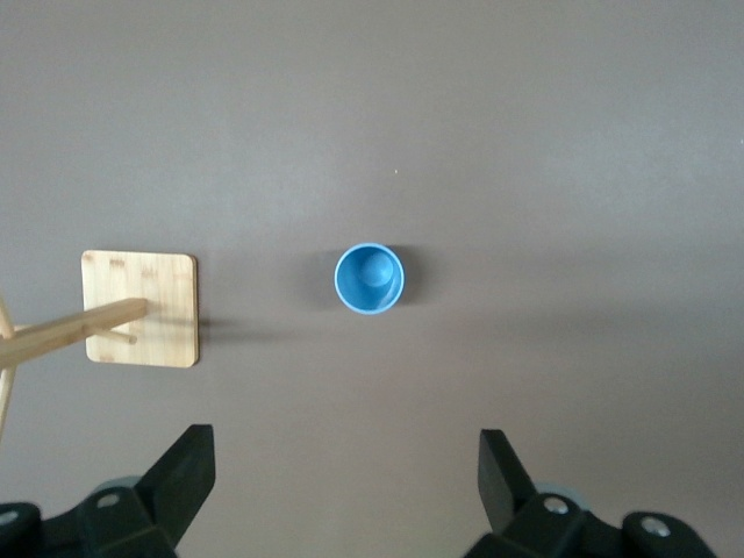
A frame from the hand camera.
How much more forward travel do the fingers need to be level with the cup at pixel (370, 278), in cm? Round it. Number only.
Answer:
45
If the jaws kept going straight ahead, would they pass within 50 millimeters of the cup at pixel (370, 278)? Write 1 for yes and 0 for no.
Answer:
1
